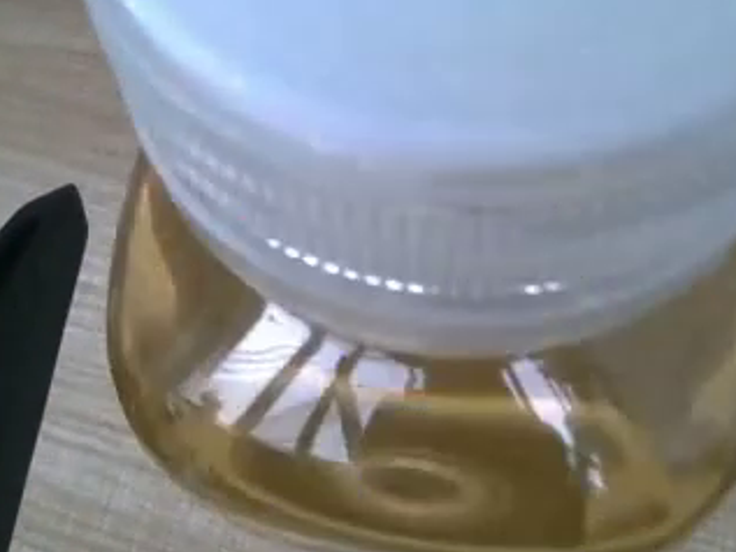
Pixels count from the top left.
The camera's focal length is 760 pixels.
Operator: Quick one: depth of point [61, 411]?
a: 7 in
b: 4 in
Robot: a
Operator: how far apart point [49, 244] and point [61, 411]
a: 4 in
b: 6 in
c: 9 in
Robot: a
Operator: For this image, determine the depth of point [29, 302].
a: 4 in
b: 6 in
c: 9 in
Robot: a
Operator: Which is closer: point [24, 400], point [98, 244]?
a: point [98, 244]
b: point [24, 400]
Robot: b
